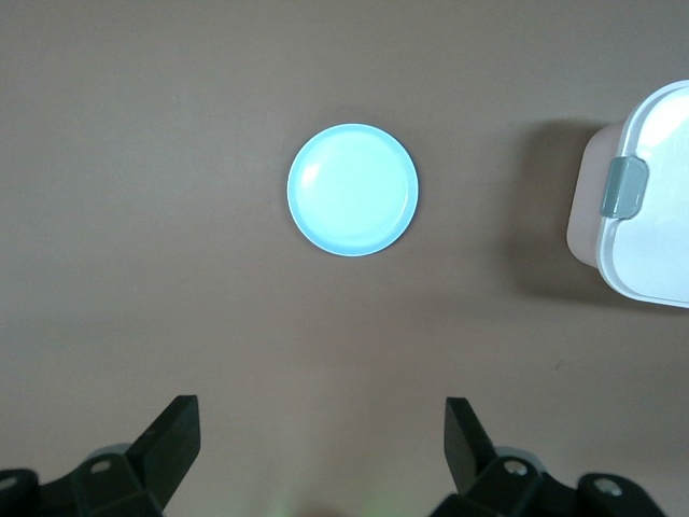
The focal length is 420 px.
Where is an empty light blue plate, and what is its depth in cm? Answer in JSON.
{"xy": [354, 190], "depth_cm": 60.2}
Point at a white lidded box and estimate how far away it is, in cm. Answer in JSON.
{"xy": [647, 205], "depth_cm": 44.7}
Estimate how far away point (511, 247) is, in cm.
61.5
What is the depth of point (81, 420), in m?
0.686
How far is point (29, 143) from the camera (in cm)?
61.6
